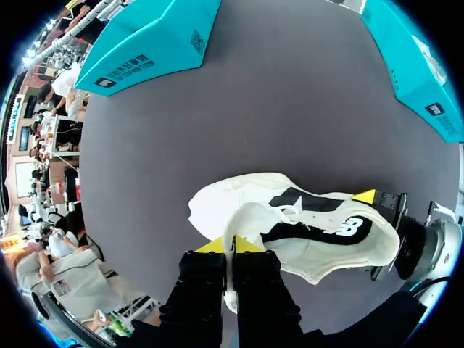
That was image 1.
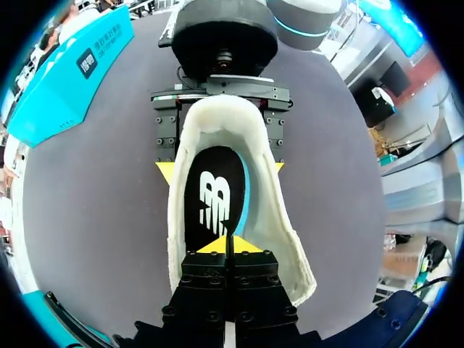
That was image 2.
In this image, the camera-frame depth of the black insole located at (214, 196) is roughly 0.12 m.
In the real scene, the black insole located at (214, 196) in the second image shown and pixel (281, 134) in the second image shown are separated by 0.09 m, point to point.
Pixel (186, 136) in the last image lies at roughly 0.09 m from the camera.
